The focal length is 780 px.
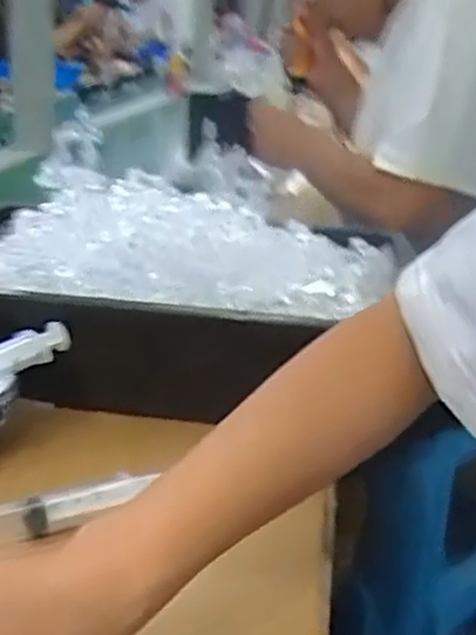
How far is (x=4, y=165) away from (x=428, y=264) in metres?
1.240

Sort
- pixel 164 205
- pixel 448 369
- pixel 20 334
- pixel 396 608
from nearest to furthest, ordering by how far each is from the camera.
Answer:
pixel 448 369 < pixel 20 334 < pixel 164 205 < pixel 396 608

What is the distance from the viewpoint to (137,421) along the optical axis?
559 millimetres

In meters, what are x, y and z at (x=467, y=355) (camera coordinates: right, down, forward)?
(0.101, 0.016, 0.355)

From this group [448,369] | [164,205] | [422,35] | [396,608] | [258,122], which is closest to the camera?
[448,369]

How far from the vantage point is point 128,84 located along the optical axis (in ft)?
9.147

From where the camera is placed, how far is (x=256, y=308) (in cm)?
53.3

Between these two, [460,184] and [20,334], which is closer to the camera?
[20,334]

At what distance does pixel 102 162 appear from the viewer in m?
1.405

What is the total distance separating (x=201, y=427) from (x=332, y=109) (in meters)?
0.873

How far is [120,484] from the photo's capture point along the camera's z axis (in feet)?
1.459

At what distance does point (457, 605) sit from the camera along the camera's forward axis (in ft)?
4.039

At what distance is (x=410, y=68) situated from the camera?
90.1cm

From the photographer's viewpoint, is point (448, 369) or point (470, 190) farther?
point (470, 190)

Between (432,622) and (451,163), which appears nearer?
(451,163)

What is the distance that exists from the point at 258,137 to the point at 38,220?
0.738 m

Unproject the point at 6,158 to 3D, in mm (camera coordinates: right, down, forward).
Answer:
(-454, -312, 1493)

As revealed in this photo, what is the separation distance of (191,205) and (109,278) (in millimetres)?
98

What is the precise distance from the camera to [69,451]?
0.526m

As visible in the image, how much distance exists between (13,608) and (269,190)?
103.4 centimetres

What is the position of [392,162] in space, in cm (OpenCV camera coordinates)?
(17.8, -18.1, 91.9)

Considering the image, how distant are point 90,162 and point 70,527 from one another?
1.041 metres

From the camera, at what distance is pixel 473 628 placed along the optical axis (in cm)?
130.8
